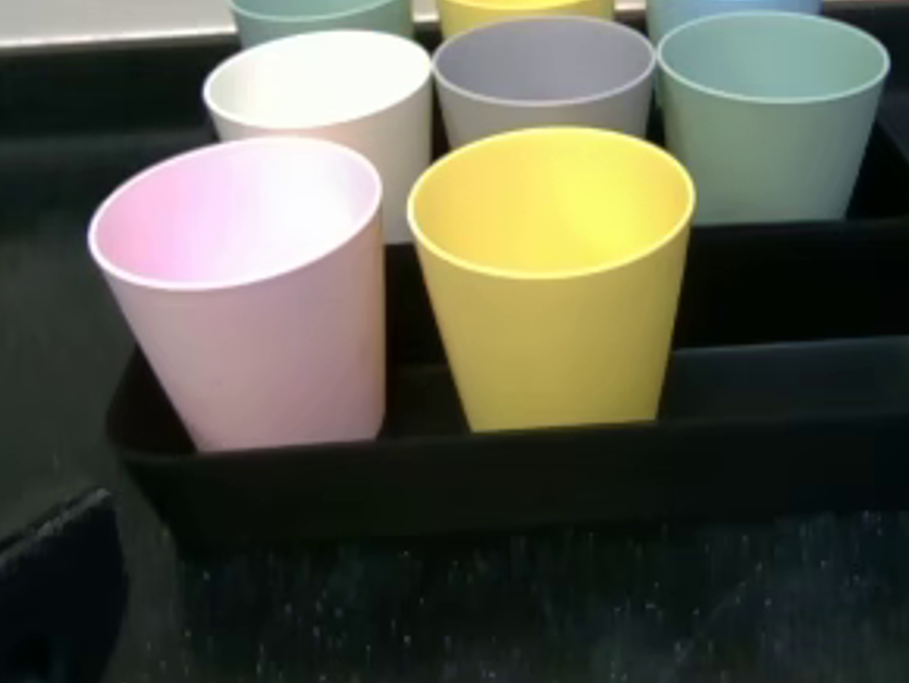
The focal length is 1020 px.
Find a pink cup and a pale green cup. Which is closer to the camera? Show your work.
Pink cup: at (239, 296), depth ≈ 24.3 cm
Pale green cup: at (772, 108), depth ≈ 31.3 cm
Depths: 24.3 < 31.3
Closer to the camera: pink cup
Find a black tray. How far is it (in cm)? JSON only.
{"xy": [829, 390], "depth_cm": 33.0}
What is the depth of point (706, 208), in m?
0.35
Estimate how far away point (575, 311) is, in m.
0.24
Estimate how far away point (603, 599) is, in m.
0.27
